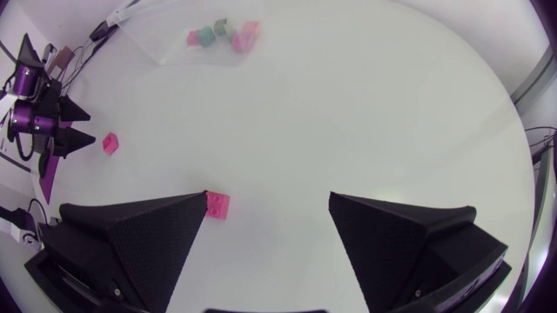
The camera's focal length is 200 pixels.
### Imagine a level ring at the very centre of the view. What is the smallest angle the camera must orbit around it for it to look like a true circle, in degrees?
20

